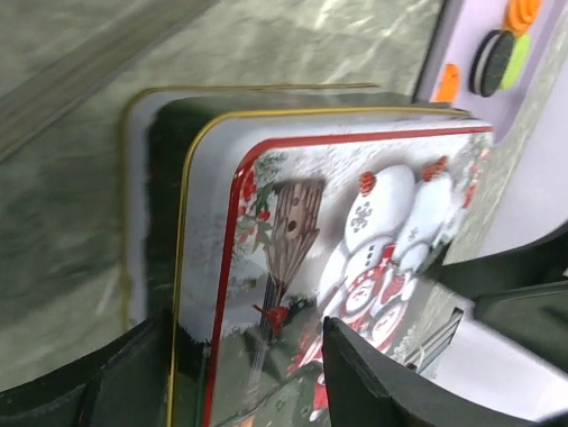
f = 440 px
Operator: What's the horizontal offset of the lilac tray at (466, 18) from the tool tip in this view? I need it in centimetres. No need to be exact.
Robot: right 13
Operator: Determine if the end effector, advanced 9.6cm along its pointing direction, would still be short of the lilac tray.
Robot: yes
Operator: I want to know the distance between the gripper fingertips and the tin at (309, 201). I need it in centimetres. No need to be exact.
Robot: 5
